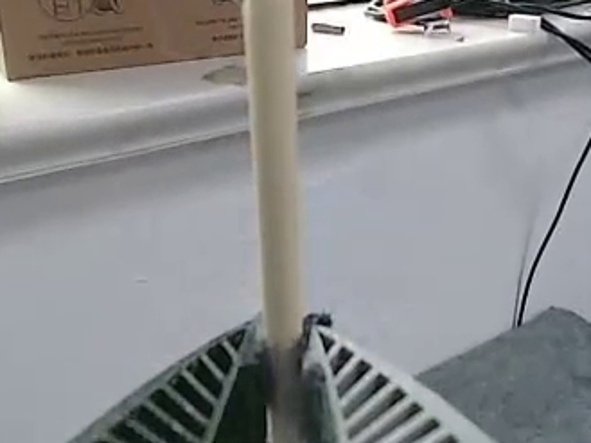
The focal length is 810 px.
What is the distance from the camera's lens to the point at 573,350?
25.77 inches

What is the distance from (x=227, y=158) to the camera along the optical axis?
452 mm

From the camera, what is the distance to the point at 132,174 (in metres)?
0.42

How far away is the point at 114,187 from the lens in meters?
0.42

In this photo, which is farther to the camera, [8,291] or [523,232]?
[523,232]

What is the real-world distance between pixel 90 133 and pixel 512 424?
0.36 m

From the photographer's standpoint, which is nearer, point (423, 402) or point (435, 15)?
point (423, 402)

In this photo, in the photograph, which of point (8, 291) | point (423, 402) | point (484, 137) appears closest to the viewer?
point (423, 402)

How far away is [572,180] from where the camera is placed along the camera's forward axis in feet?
2.12

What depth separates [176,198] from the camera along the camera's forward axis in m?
0.44

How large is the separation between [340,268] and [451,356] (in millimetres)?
156

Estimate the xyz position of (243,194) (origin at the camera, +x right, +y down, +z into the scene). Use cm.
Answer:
(-3.0, -1.6, 46.8)

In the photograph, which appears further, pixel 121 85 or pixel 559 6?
pixel 559 6

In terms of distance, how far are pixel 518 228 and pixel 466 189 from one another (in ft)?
0.25

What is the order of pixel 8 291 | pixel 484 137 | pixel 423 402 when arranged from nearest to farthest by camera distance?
pixel 423 402 → pixel 8 291 → pixel 484 137

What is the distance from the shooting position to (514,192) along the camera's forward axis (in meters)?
0.61

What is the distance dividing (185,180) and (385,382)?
341 mm

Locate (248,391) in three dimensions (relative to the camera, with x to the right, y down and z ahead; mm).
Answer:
(-7, 26, 124)

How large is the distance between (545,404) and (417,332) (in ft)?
0.34

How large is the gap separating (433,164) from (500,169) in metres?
0.07

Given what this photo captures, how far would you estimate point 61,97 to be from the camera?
0.41 metres

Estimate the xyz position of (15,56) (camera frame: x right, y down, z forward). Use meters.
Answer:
(-0.146, -0.086, 0.422)

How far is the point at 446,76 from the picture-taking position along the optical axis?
1.718ft
